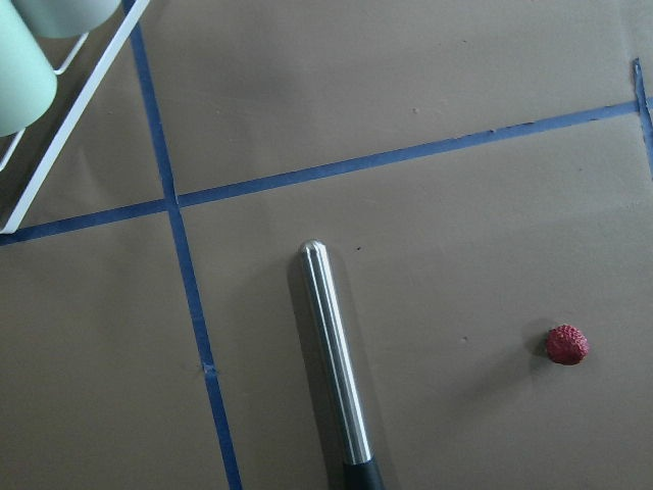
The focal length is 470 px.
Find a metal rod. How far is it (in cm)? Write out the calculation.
Position in the image: (318, 276)
Edges: (310, 240), (359, 463)
Span in the image = √((359 − 310)² + (463 − 240)²) = 228 px
True span ≈ 17.4 cm
Distance = focal length × true span / span in the image = 470 × 17.4 / 228 = 35.9 cm
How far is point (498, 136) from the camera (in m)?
0.392
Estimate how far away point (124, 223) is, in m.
0.366
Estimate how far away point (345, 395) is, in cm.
36.2
